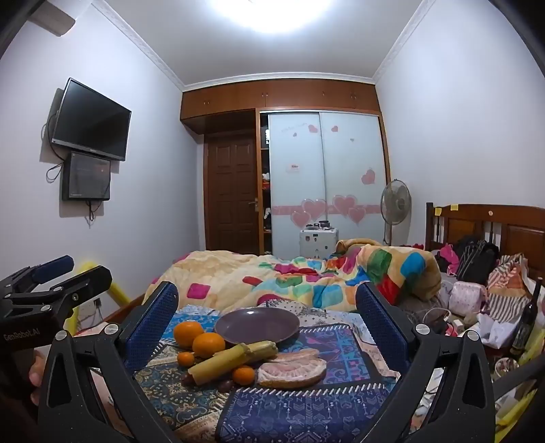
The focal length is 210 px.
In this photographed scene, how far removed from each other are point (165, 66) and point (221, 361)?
2684 millimetres

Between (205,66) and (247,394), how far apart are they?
2.77 meters

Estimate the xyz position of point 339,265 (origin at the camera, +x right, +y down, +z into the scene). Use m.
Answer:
(0.443, 0.237, 1.209)

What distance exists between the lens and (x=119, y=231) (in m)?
1.38

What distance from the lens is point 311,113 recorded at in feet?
7.23

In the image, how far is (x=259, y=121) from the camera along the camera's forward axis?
2230mm

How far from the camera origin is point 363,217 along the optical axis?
2.20 metres

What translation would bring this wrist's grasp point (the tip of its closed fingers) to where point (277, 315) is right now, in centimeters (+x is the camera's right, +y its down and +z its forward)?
(2.8, 19.1, 37.4)

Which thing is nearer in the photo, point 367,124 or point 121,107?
point 121,107

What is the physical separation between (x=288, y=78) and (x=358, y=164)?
1.38 meters

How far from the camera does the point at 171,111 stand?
210.0cm

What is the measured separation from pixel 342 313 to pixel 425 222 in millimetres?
1459

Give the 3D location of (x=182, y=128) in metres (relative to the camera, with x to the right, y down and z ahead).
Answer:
(-1.111, -1.289, 2.421)

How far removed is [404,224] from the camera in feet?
5.99

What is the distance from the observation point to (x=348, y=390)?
22.9 centimetres

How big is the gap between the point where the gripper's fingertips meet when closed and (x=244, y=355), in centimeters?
22.9

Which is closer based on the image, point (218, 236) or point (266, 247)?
point (266, 247)

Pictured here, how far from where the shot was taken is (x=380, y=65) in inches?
65.20

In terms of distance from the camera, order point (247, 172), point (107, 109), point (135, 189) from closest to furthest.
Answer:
point (107, 109) < point (135, 189) < point (247, 172)

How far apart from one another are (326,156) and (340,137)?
0.976 feet

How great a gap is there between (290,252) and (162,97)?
7.546 ft

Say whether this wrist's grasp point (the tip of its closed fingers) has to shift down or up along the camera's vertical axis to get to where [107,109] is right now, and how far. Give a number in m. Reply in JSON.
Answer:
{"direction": "up", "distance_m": 0.863}

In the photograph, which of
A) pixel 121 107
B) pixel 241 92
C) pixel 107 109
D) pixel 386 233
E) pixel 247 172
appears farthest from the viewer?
pixel 247 172

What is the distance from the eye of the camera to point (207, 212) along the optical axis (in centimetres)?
301.5

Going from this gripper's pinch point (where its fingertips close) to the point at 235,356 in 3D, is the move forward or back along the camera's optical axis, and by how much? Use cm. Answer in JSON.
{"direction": "forward", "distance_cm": 15.1}

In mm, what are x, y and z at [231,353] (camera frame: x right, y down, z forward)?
(-55, 200, 285)

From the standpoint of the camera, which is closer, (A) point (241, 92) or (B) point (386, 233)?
(B) point (386, 233)
